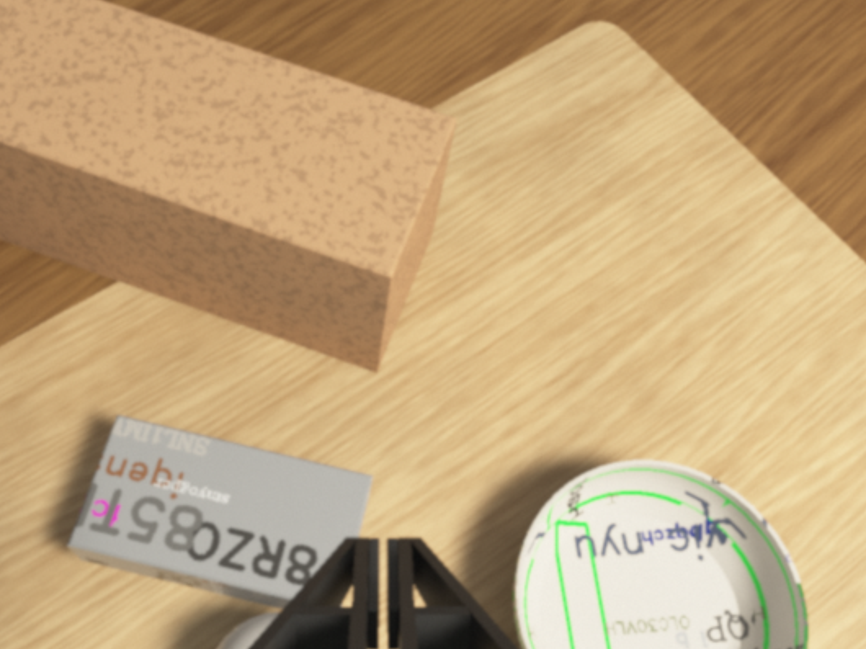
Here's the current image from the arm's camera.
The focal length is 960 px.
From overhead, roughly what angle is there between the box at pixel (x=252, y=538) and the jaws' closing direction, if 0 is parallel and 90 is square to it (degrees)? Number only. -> 13
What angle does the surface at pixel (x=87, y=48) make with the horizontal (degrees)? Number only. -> 0
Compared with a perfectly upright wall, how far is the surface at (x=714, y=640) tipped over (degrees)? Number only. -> 90
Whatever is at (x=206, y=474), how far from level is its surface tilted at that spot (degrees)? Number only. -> 0
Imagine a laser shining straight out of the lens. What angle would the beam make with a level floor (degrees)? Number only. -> 62
